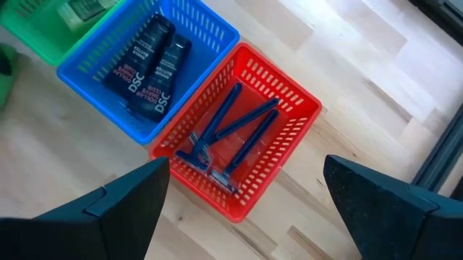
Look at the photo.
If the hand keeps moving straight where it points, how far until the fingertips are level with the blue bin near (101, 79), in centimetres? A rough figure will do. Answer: ~18 centimetres
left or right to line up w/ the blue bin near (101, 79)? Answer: Left
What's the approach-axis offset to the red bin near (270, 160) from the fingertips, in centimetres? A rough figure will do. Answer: ~14 centimetres
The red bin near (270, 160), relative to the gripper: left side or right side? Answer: Right
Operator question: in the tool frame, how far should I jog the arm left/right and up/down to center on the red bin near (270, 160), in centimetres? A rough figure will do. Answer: 3 centimetres to the right, then 7 centimetres down
